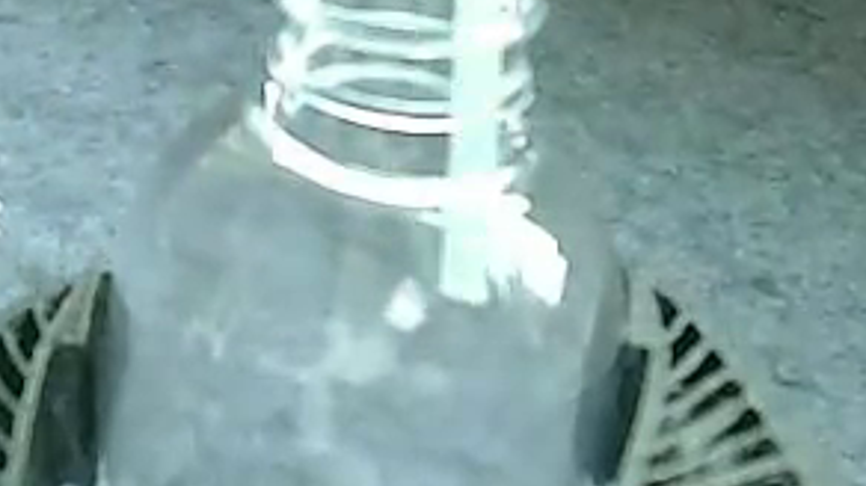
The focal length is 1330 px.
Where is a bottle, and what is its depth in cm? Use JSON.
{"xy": [348, 460], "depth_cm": 10.3}
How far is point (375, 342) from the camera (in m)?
0.101
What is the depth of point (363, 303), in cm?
10.1
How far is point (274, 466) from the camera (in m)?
0.105
